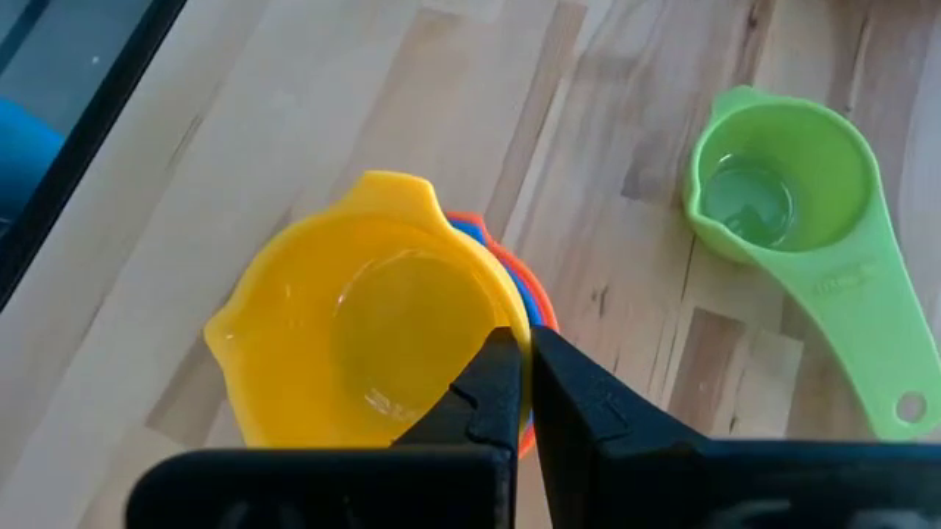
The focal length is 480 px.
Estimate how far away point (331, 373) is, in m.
0.127
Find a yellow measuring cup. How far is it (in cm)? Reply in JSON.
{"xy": [374, 296], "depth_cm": 12.8}
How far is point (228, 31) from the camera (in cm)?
27.2
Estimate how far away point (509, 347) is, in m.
0.092
